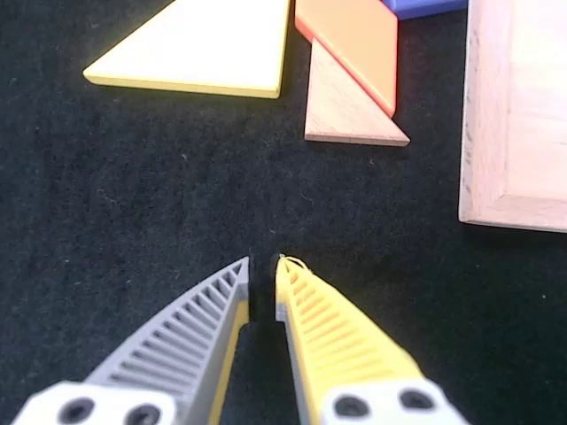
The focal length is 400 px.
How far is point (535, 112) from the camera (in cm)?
13.2
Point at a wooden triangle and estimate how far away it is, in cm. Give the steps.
Position in the image: (345, 110)
Edge pixels: (309, 140), (362, 89)
Apparent size = sqrt((362 - 309)^2 + (140 - 89)^2) = 74 px
Real size ≈ 2.5 cm
Distance = focal length * real size / apparent size = 400 * 2.5 / 74 = 13.5 cm
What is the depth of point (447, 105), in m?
0.14
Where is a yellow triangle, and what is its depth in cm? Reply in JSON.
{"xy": [208, 45], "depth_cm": 14.2}
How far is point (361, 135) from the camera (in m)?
0.14
